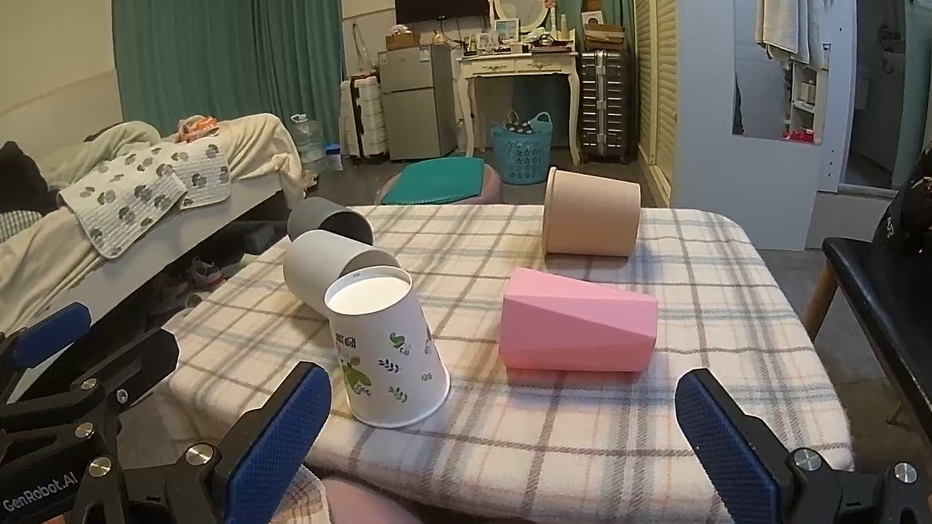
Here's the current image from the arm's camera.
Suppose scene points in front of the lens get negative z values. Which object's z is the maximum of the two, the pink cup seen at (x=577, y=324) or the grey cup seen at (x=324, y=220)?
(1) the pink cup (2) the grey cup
(1) the pink cup
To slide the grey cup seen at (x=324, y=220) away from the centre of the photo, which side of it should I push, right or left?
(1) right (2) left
(1) right
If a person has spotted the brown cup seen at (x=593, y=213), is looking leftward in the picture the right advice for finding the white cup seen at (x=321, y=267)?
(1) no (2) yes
(2) yes
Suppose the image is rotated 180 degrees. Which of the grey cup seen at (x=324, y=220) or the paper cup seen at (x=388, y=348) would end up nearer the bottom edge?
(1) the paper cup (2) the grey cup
(2) the grey cup
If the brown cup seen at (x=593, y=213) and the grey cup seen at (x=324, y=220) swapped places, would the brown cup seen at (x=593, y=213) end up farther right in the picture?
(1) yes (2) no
(2) no
